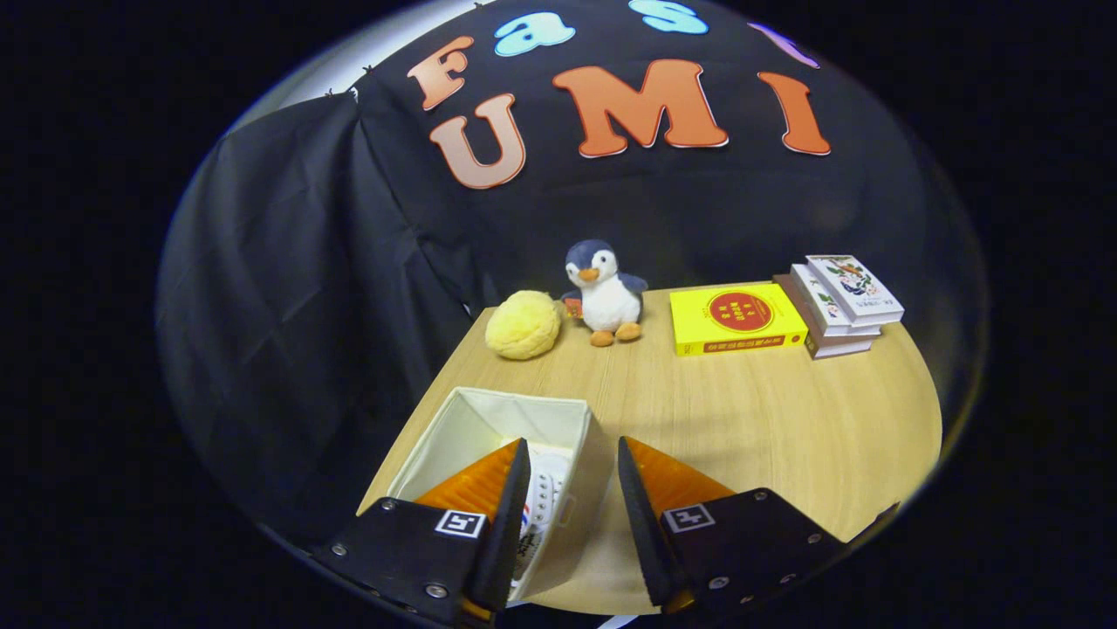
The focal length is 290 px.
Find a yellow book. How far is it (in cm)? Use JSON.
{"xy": [737, 319], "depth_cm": 48.2}
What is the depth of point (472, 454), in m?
0.36
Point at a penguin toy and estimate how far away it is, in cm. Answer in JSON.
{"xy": [604, 293], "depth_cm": 56.9}
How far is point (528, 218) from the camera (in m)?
0.83
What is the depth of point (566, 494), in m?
0.20
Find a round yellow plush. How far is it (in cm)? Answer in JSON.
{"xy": [524, 325], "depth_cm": 58.5}
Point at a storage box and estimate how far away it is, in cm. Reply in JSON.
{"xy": [489, 428], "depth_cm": 40.2}
